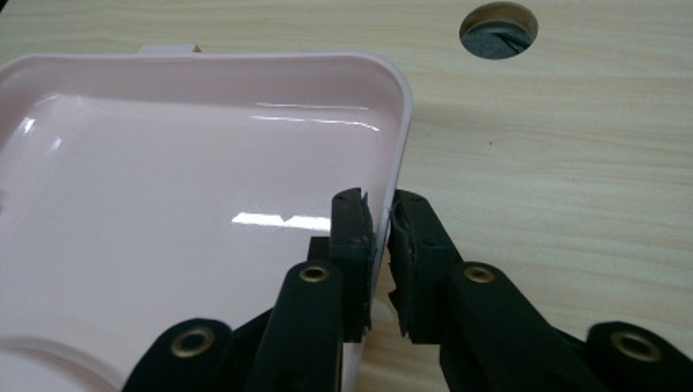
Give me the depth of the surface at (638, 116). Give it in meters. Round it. Its depth is about 0.20 m.
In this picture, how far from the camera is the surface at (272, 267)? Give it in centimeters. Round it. Close to 16 cm.
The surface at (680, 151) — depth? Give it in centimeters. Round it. It's about 19 cm away.
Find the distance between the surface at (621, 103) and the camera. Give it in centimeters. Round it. Its depth is about 20 cm.
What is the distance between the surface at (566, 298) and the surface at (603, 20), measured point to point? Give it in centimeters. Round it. approx 18 cm
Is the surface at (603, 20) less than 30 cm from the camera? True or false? True
